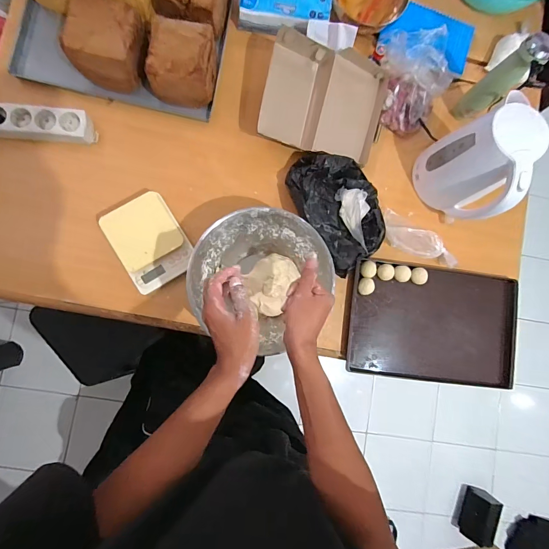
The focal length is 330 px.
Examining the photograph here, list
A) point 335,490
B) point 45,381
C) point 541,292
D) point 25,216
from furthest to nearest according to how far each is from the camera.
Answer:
point 541,292, point 45,381, point 25,216, point 335,490

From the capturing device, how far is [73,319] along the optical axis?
0.881m

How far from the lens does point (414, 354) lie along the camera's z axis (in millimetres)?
727

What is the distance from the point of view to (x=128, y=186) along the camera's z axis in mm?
695

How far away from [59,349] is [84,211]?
0.451 meters

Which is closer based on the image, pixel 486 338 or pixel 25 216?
pixel 25 216

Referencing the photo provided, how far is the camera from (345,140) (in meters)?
0.711

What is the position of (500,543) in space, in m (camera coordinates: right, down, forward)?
(0.942, 1.122, 1.378)

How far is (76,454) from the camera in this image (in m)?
1.259

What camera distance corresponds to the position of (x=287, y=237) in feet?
2.209

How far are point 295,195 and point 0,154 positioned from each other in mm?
570

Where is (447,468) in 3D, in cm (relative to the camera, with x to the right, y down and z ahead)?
(74.6, 83.5, 142.6)

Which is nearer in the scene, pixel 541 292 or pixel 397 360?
pixel 397 360

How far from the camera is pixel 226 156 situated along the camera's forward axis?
708 millimetres

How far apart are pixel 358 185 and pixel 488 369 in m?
0.488

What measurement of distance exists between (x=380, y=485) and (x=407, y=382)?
0.446 meters

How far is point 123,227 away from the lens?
2.110 ft

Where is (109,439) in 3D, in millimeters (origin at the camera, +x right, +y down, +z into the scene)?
(-492, 490, 984)

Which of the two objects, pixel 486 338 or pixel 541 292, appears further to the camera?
pixel 541 292

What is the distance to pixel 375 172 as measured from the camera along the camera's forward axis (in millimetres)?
729

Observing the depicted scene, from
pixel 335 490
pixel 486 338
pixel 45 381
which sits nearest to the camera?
pixel 335 490

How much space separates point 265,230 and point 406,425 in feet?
4.062

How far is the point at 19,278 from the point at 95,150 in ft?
0.956
